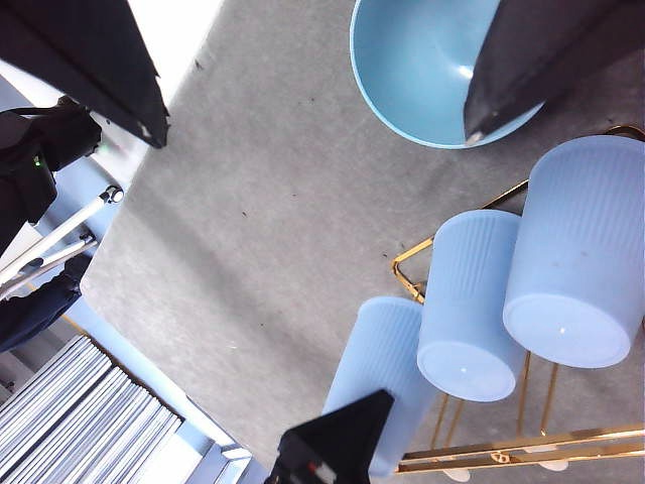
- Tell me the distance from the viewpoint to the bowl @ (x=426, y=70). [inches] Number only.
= 12.3
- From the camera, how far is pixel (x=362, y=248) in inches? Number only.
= 18.2
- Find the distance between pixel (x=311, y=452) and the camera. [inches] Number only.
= 10.6
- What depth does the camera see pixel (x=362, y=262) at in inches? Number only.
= 18.7
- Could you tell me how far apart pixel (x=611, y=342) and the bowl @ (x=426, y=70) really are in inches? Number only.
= 7.9
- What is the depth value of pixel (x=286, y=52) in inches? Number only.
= 14.7
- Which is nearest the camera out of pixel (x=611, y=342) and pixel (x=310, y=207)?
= pixel (x=611, y=342)
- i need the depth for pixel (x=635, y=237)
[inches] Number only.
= 8.7
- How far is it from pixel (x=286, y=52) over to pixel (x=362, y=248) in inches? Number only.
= 7.7
